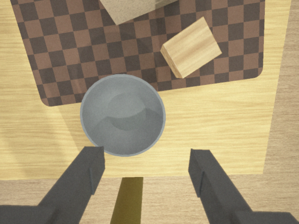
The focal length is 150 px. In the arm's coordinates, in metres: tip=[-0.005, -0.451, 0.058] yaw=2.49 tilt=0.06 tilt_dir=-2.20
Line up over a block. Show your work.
Block: pixel (190, 49)
Spot straight below the gripper: (148, 120)
Gap right in the image: about 0.044 m
Gap up in the image: about 0.091 m
Image right, in the arm's axes = (cos(yaw), sin(yaw)) = (cos(2.49), sin(2.49)) = (-0.795, 0.606)
Image up, in the arm's axes = (-sin(yaw), cos(yaw)) = (-0.606, -0.795)
Move = gap right * image right + gap up * image up = 0.044 * (-0.795, 0.606) + 0.091 * (-0.606, -0.795) = (-0.090, -0.046) m
Goal = tip + move = (-0.005, -0.451) + (-0.090, -0.046) = (-0.095, -0.497) m
Distance to move = sqrt((-0.090)^2 + (-0.046)^2) = 0.101 m
Lined up to begin with (within 0.02 m)? 0.101 >= 0.02, so no
